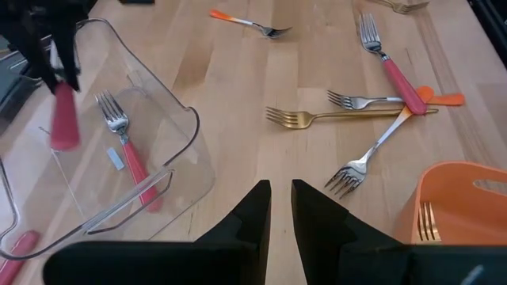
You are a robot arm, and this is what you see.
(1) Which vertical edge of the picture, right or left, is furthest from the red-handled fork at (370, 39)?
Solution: Left
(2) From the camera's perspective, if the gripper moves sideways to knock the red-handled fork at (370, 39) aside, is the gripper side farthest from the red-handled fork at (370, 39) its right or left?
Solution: Left
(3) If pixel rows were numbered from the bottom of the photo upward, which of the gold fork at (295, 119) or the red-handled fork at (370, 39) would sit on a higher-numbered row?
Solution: The red-handled fork
